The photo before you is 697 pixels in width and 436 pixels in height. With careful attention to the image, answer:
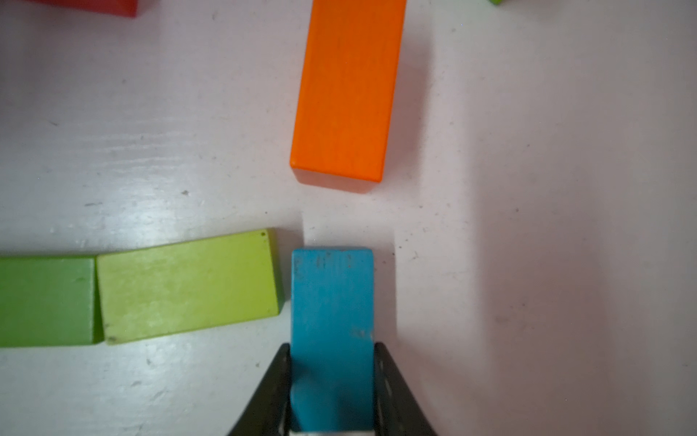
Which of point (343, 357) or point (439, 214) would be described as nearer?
point (343, 357)

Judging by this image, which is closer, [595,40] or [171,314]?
[171,314]

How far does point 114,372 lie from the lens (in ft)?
0.320

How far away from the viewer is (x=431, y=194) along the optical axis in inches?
4.18

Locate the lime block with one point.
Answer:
(188, 287)

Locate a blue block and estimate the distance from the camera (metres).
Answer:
(331, 294), 0.083 metres

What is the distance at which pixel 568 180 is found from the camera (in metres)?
0.110

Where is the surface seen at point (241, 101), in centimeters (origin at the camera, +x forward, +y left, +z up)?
(10.2, 4.0, 4.5)

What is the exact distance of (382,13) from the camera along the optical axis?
0.254 feet

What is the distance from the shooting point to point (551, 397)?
10.7 cm

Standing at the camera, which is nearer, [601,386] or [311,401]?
[311,401]

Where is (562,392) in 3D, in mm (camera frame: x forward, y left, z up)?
(107, -99, -72)

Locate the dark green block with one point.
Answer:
(45, 302)

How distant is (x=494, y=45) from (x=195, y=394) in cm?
19.0

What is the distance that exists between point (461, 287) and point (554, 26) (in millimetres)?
120

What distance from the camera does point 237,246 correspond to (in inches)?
3.43

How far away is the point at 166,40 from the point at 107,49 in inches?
0.94

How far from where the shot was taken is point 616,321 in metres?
0.109

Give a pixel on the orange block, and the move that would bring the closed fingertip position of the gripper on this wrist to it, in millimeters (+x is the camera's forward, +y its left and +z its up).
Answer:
[345,86], offset (-19, -2, 89)

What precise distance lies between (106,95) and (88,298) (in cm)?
7.5

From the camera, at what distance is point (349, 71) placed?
0.076 metres
